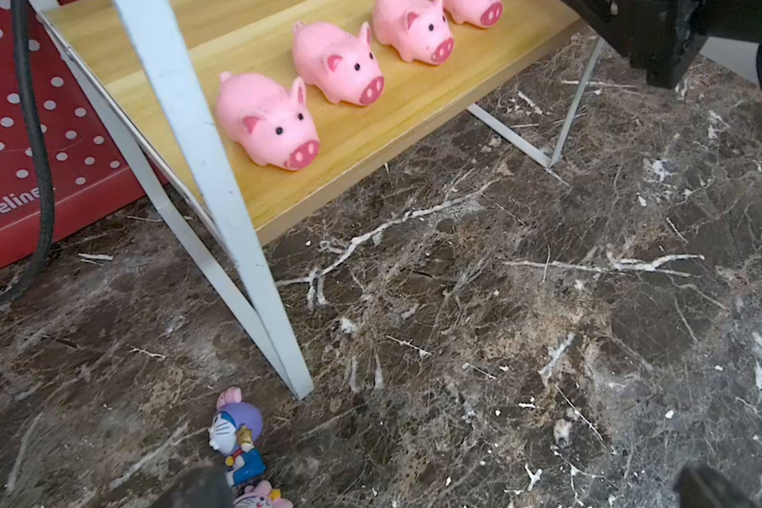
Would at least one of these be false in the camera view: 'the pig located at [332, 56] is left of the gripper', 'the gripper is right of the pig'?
no
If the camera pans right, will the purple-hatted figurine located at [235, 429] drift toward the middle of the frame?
no
